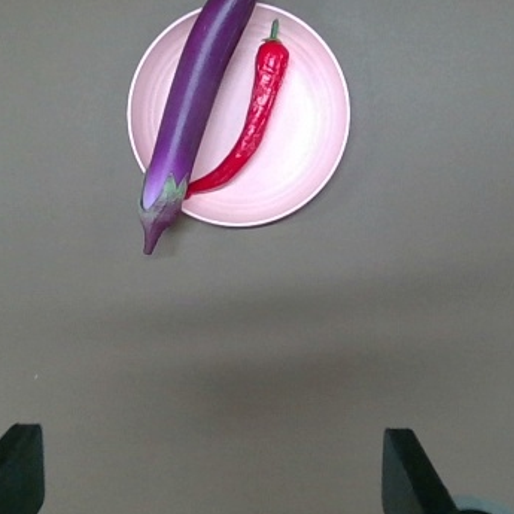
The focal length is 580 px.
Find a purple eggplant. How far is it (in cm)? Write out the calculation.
Location: (219, 27)
Opposite edges: (167, 100), (209, 115)
Size in pixels = sqrt((209 - 167)^2 + (115 - 100)^2) = 45 px
Physical size ≈ 3.7 cm
Distance from the camera = focal length * physical size / size in pixels = 580 * 3.7 / 45 = 47.7 cm
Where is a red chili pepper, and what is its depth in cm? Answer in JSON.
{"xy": [271, 58], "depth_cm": 50.2}
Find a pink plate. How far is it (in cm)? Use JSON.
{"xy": [295, 161], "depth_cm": 52.5}
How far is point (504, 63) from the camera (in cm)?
51.9
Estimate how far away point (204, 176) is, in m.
0.52
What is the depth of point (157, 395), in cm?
55.6
